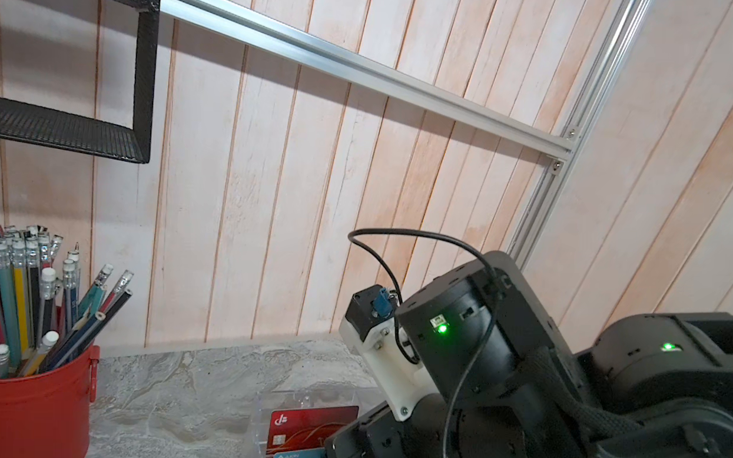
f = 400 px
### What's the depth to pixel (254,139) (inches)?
19.9 in.

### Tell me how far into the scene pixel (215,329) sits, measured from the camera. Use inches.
22.1 in.

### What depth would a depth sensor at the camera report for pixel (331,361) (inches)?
22.3 in.

